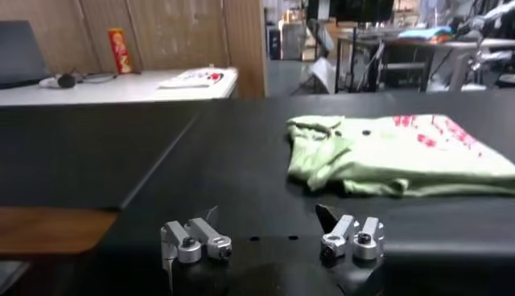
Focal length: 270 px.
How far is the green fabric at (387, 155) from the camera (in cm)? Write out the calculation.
Physical size ≈ 29.6 cm
Opposite edges: (291, 156), (500, 155)
Apparent size = sqrt((500 - 291)^2 + (156 - 155)^2) = 209 px
Depth = focal length * physical size / apparent size = 270 * 29.6 / 209 = 38.2 cm
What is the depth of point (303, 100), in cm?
72.8
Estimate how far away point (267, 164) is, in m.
0.435
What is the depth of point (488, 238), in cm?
26.4
